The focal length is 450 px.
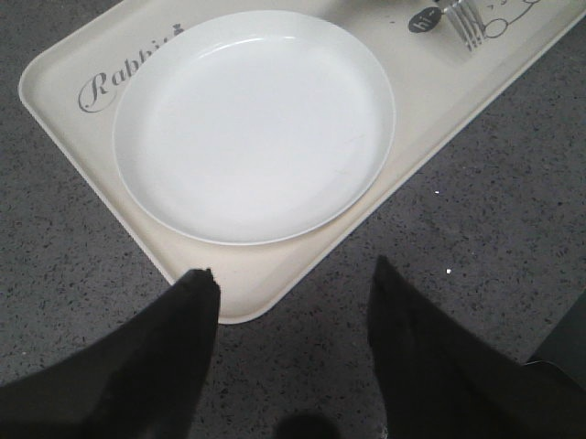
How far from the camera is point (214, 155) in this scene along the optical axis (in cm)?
30.2

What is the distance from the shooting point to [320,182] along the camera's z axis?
0.938 ft

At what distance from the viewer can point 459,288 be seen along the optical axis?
0.253 metres

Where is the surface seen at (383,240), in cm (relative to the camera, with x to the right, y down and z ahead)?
(5.4, 2.5, 26.9)

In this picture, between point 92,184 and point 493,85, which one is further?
point 493,85

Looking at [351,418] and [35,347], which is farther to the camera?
[35,347]

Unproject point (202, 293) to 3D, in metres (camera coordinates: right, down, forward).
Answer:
(-0.022, 0.022, 0.106)

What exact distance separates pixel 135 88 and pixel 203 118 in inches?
1.99

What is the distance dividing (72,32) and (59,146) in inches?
4.98

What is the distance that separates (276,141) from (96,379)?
244 mm

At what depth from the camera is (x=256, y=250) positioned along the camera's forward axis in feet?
0.890

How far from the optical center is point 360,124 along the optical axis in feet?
0.985

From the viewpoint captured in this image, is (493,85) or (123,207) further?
(493,85)

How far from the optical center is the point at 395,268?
0.858 ft

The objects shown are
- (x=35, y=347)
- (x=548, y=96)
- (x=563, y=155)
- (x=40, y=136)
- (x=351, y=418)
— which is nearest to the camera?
(x=351, y=418)

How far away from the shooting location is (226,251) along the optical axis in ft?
0.895

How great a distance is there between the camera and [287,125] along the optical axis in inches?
12.11

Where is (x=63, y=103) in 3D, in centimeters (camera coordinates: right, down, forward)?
(-17.1, -7.1, 33.7)

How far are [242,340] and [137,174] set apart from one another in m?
0.126

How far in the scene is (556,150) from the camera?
28.6 cm

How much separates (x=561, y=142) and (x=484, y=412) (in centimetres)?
27.3

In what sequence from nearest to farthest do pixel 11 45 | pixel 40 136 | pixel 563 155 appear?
1. pixel 563 155
2. pixel 40 136
3. pixel 11 45

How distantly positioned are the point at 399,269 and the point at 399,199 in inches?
1.77
